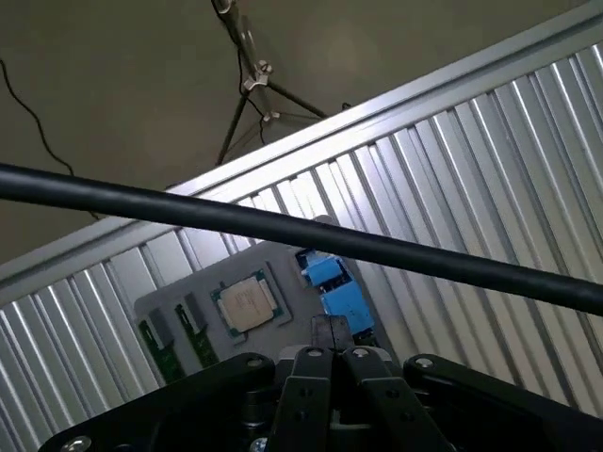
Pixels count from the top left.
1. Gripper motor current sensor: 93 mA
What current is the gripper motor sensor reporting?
The gripper motor current sensor reads 93 mA.
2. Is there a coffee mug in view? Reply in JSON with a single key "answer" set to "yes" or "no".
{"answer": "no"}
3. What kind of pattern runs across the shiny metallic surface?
Parallel ridges and grooves
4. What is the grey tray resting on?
A ribbed, silvery metal surface
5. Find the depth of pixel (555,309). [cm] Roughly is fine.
Approx. 35 centimeters.
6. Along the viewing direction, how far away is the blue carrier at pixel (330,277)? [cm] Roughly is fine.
Approx. 18 centimeters.
